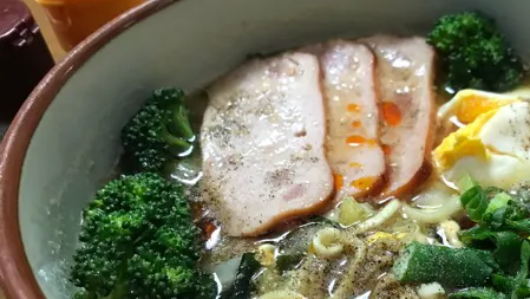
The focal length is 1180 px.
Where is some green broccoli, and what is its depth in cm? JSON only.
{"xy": [142, 262], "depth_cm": 29.5}
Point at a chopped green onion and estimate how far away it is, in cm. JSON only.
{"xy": [443, 265], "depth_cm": 29.9}
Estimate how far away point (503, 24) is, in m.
0.37
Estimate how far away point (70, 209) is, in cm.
32.2
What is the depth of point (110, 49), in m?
0.33
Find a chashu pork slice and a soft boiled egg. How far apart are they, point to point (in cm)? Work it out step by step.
Chashu pork slice: at (266, 143), depth ≈ 34.6 cm
Soft boiled egg: at (518, 141), depth ≈ 33.4 cm
Difference in the image plane ≈ 7.3 cm
Depth difference = 34.6 - 33.4 = 1.2 cm
Distance = sqrt(difference in the image plane^2 + depth difference^2) = sqrt(7.3^2 + 1.2^2) = 7.4 cm
